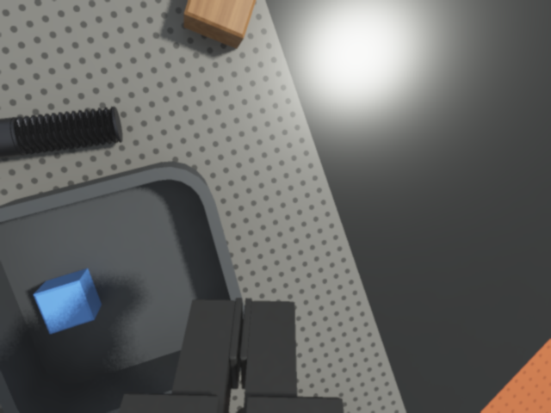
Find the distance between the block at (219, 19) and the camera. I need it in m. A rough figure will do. 0.21
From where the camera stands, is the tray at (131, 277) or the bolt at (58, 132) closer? bolt
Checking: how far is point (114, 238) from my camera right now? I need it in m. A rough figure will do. 0.25
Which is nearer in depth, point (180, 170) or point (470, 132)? point (180, 170)
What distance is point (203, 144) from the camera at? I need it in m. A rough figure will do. 0.25
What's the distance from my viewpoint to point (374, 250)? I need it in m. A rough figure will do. 0.29
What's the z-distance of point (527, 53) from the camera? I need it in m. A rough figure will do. 0.29
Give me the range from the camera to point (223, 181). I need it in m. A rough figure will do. 0.26
